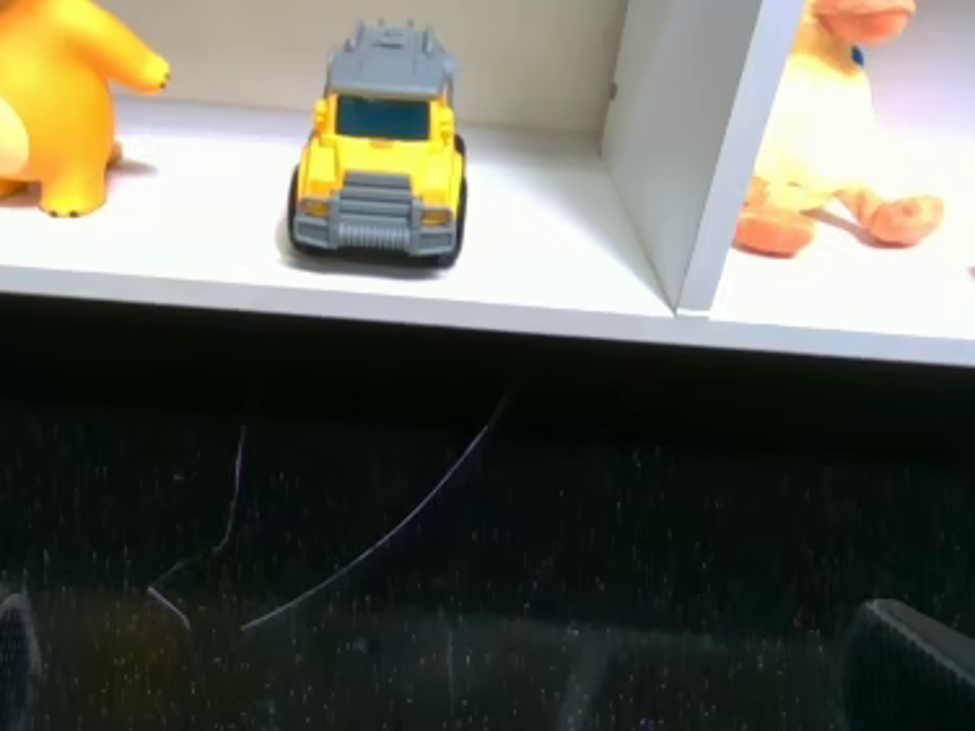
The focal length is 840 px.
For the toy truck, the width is 2.0 inches.
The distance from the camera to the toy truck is 11.0 inches.
